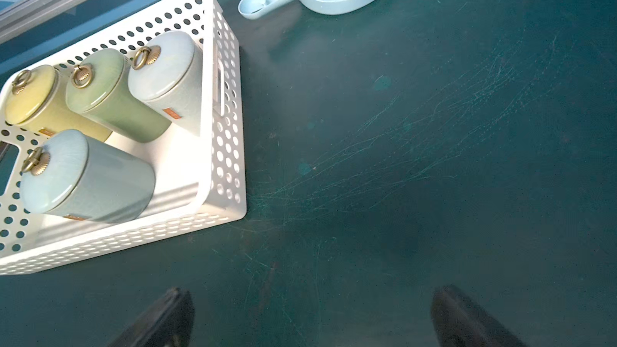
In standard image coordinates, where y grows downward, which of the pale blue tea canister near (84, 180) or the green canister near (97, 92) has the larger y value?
The pale blue tea canister.

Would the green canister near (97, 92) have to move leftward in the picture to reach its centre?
No.

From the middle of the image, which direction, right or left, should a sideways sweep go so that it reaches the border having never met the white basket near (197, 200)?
Right.

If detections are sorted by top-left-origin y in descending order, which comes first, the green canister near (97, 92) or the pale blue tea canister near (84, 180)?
The pale blue tea canister.

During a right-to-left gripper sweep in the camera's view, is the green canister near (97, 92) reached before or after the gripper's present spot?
After.

